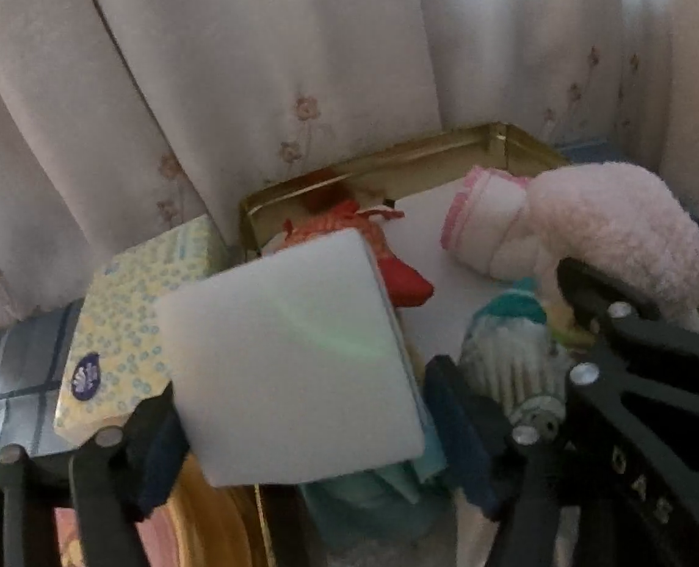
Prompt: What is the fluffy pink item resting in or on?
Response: It is resting on the gold-edged open box.

Prompt: Camera distance of the point at 541,13 (mm)?
Response: Roughly 192 millimeters from the viewpoint.

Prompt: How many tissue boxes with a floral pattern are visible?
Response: There is one floral tissue box.

Prompt: Where along the depth axis is the white foam block @ 291,368, counting from the camera (mm)?
Response: About 82 millimeters.

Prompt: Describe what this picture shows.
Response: A black gripper holds a white square block above a gold-edged box of soft, colourful items, with a yellow patterned box to the left and a pale flowered curtain behind.

Prompt: Please give distance of the point at 541,13 from the white foam block @ 291,368. I need it in mm.
Response: Around 286 millimeters, point to point.

